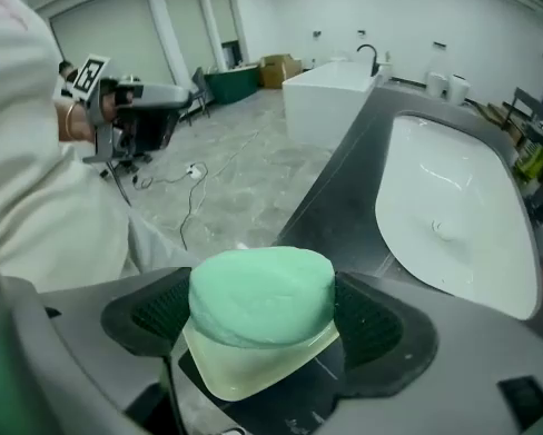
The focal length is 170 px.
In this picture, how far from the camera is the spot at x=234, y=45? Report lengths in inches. approx. 96.7 inches
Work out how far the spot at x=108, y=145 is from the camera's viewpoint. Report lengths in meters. approx. 0.161 meters
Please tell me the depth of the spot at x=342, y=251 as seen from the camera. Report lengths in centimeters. approx. 17.5 centimeters
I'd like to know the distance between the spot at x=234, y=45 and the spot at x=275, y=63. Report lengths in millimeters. approx. 1182 millimeters
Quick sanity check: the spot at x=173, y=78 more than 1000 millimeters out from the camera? yes
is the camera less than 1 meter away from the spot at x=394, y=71 no
